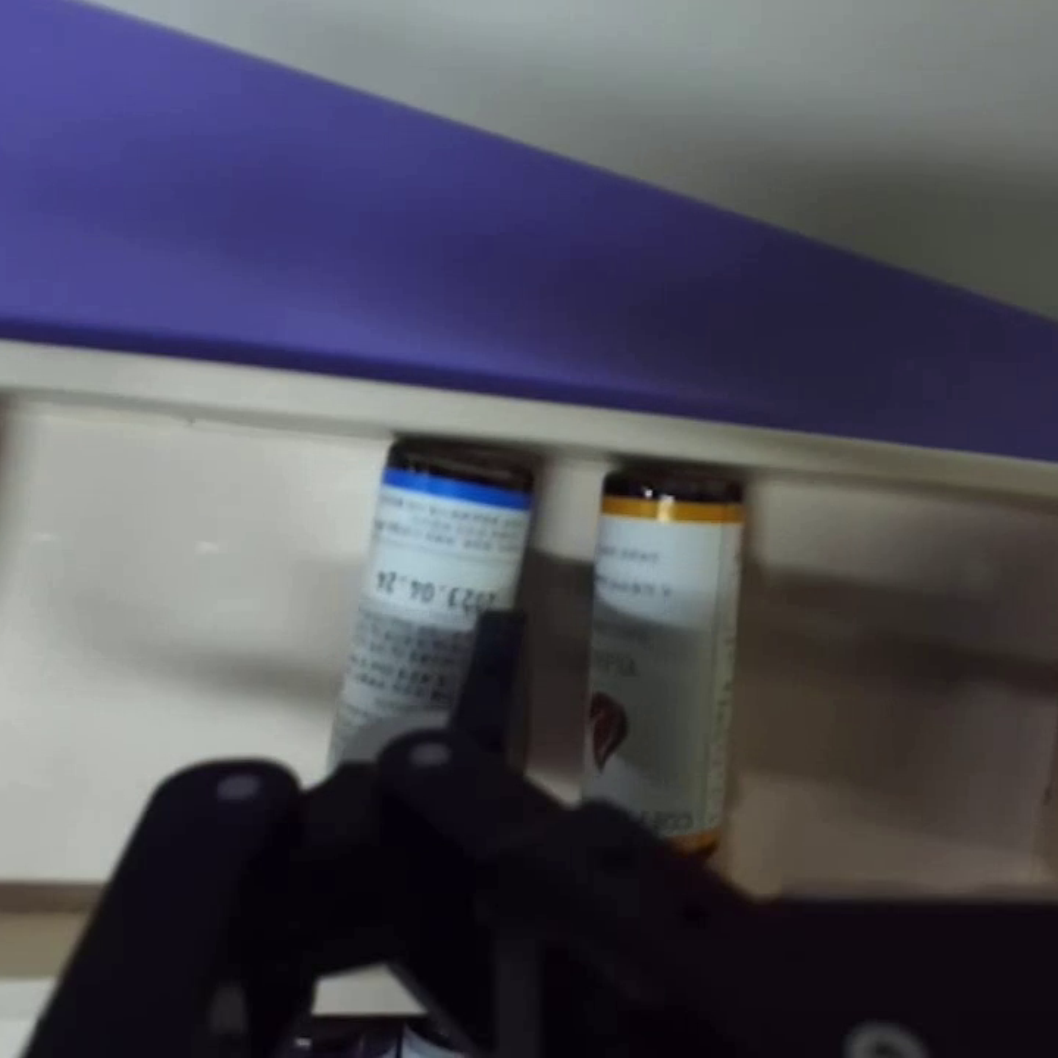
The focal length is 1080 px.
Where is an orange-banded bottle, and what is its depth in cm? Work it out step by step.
Location: (666, 663)
Opposite edges: (590, 654), (734, 663)
Span in pixels = √((734 - 590)² + (663 - 654)²) = 144 px
Real span ≈ 2.3 cm
Depth = focal length · real span / span in pixels = 1080 · 2.3 / 144 = 17.2 cm
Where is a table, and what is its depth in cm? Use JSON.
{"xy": [999, 87], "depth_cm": 20.3}
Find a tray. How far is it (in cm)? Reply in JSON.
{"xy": [160, 632], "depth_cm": 17.4}
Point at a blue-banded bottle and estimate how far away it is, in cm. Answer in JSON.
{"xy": [432, 589], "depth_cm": 15.9}
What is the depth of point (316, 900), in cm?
11.1
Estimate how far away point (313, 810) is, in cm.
11.3
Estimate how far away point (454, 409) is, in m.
0.156
